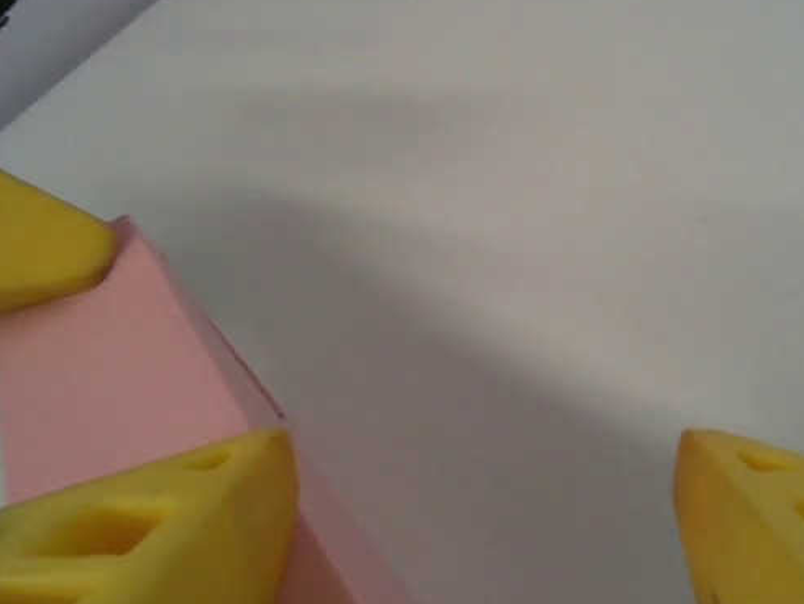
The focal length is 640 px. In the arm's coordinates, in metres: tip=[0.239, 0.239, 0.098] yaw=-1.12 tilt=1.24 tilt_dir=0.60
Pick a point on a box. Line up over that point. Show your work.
Box: at (99, 378)
Going straight down, the gripper lands at: (636, 594)
Offset right in the picture ≈ -0.086 m
Offset up in the picture ≈ 0.026 m
Picture right, in the arm's axes = (cos(yaw), sin(yaw)) = (cos(-1.12), sin(-1.12)) = (0.436, -0.900)
Picture up, in the arm's axes = (-sin(yaw), cos(yaw)) = (0.900, 0.436)
Move = offset right * picture right + offset up * picture up = -0.086 * (0.436, -0.900) + 0.026 * (0.900, 0.436) = (-0.014, 0.089) m
Goal = tip + move = (0.239, 0.239) + (-0.014, 0.089) = (0.225, 0.328) m
Length of the move = sqrt((-0.014)^2 + 0.089^2) = 0.090 m
Lined up before the move (within 0.02 m)? 0.090 >= 0.02, so no
